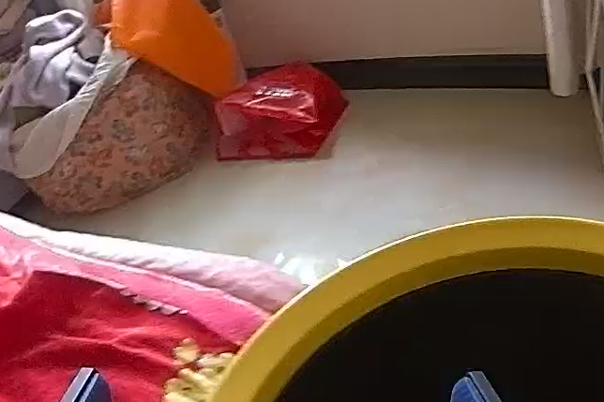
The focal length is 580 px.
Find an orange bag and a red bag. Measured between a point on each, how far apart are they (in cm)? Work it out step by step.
Orange bag: pixel (163, 26), depth ≈ 142.5 cm
Red bag: pixel (278, 115), depth ≈ 146.2 cm
Gap across the image ≈ 38.6 cm
Depth gap = 146.2 - 142.5 = 3.7 cm
Total distance = sqrt(gap across the image^2 + depth gap^2) = sqrt(38.6^2 + 3.7^2) = 38.8 cm
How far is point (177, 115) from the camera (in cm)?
155.7
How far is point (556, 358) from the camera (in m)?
0.288
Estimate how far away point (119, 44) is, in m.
1.407
